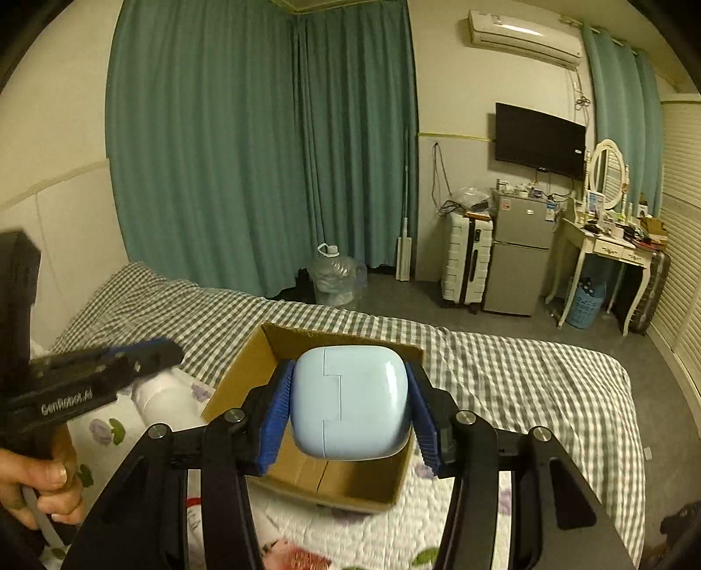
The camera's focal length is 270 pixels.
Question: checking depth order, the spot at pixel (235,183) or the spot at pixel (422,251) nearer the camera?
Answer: spot at pixel (235,183)

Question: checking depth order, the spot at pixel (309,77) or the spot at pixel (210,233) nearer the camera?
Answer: spot at pixel (210,233)

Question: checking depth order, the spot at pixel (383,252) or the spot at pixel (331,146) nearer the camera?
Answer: spot at pixel (331,146)

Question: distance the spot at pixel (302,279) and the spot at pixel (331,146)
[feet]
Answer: 3.6

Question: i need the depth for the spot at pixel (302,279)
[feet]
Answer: 7.0

